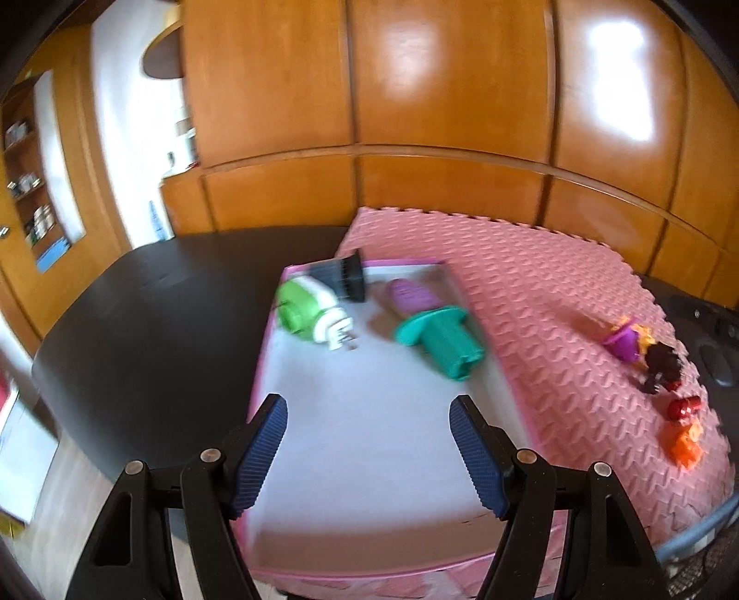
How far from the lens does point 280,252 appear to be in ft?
1.552

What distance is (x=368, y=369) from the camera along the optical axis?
23.7 cm

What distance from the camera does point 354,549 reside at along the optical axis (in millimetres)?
131

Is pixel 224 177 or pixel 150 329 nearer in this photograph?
pixel 150 329

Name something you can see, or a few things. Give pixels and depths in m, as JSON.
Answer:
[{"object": "tray", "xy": [350, 443], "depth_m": 0.188}]

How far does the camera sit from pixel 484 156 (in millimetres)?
419

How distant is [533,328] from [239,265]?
1.505ft

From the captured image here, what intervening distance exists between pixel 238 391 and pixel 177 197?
0.655 metres

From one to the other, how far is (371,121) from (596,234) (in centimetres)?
52.0

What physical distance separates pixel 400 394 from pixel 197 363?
23.3 cm

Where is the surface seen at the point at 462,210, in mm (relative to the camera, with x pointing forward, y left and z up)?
(500, -185, 216)

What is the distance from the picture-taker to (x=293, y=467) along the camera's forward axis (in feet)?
0.568

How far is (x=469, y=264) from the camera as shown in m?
0.367

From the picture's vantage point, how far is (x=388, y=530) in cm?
14.0

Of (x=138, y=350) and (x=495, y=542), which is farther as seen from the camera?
(x=138, y=350)

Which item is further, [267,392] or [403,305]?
[403,305]

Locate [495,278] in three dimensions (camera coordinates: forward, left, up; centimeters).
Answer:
(34.3, -16.9, 5.6)

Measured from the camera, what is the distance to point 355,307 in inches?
11.71
